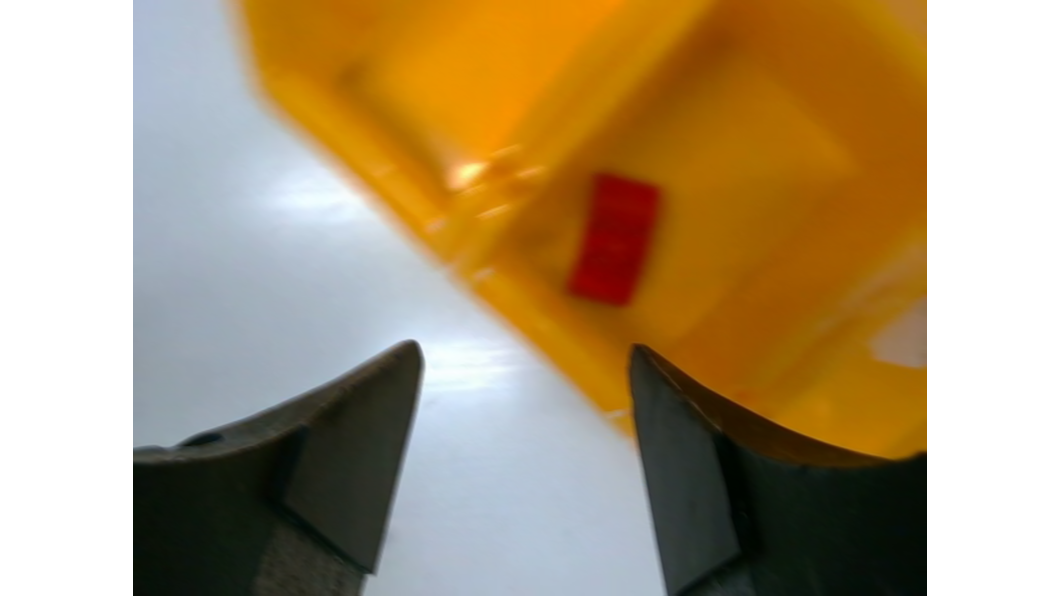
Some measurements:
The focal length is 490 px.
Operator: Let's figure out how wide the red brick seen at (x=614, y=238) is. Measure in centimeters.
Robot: About 2.9 cm.
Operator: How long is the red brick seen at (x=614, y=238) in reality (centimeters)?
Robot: About 6.0 cm.
